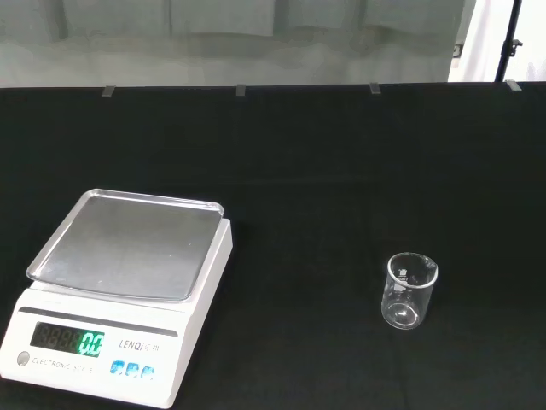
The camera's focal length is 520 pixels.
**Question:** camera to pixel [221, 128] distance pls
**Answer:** 93.3 centimetres

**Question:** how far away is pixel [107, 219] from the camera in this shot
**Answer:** 64.0 centimetres

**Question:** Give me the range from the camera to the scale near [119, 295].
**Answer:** 55.6 centimetres

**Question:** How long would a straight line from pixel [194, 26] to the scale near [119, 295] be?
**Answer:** 92.8 centimetres

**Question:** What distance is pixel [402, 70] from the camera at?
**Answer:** 144.5 centimetres

